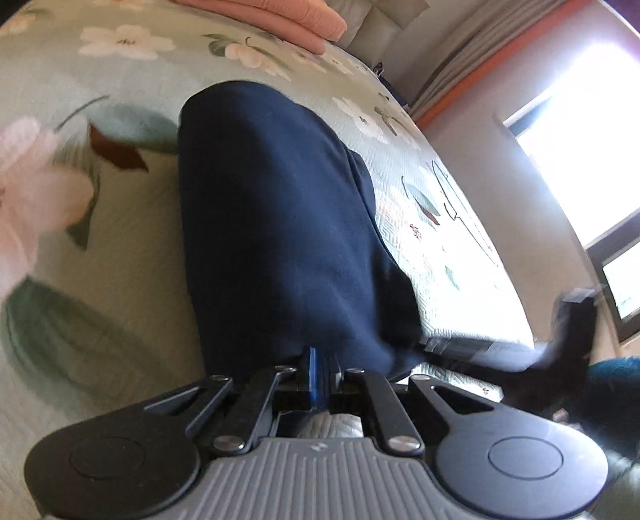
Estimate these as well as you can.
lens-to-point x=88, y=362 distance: 12.2 centimetres
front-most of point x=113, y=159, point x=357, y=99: point x=113, y=159
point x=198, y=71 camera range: 34.5 centimetres
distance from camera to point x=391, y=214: 45.5 centimetres
